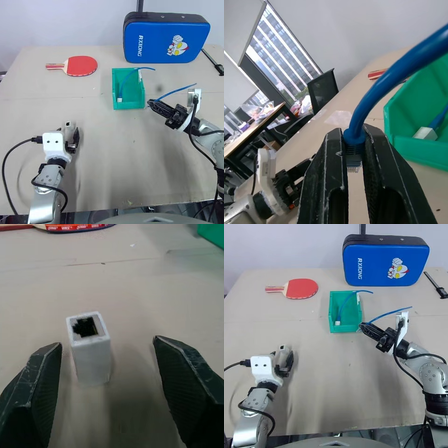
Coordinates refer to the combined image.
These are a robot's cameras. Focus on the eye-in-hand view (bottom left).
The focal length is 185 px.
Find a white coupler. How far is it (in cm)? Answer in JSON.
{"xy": [90, 346], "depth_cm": 8.4}
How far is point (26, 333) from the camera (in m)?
0.134
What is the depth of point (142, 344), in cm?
11.7
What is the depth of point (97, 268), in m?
0.208
